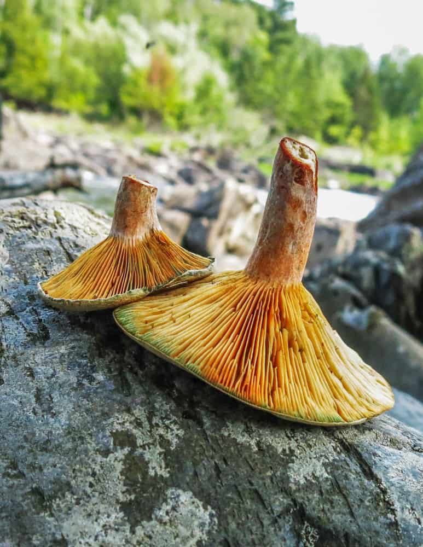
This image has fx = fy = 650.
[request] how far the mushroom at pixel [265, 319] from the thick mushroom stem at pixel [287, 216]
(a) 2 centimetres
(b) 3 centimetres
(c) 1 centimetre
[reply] (b)
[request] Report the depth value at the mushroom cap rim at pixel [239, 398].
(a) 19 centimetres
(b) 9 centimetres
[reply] (a)
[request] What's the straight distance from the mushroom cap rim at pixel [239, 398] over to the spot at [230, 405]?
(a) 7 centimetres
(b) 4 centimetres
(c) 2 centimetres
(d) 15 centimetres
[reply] (c)
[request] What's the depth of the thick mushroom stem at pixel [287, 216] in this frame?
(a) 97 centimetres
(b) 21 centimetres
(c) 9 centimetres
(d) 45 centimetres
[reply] (b)
